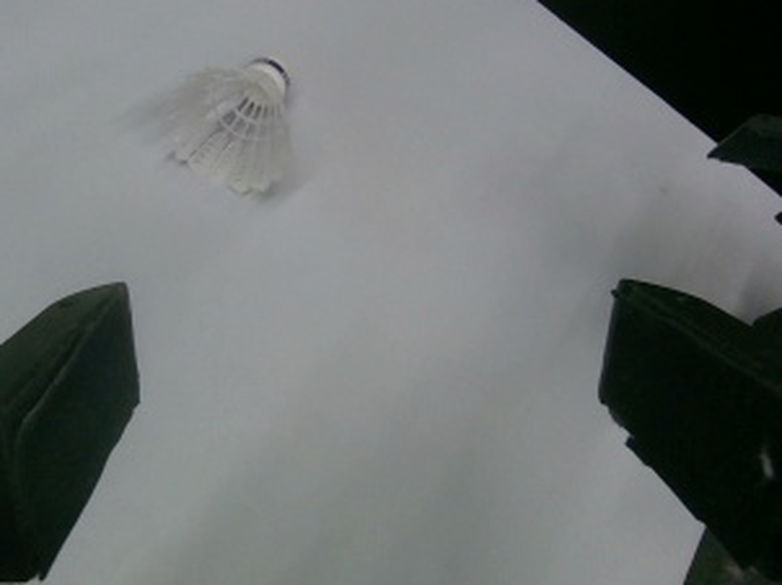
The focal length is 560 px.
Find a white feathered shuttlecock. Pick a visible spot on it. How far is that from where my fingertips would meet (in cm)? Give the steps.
Where the fingertips would meet: pixel (362, 311), depth ≈ 11.4 cm
White feathered shuttlecock: pixel (226, 120), depth ≈ 30.8 cm
Ahead = object depth - fingertip depth = 30.8 - 11.4 = 19.4 cm
Right of the fingertips ≈ -5.8 cm
Down from the fingertips ≈ -9.2 cm
Distance = sqrt(ahead^2 + right^2 + down^2) = sqrt(19.4^2 + (-5.8)^2 + (-9.2)^2) = 22.2 cm
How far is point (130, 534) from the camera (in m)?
0.21
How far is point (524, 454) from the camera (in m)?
0.27
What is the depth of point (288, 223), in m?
0.29
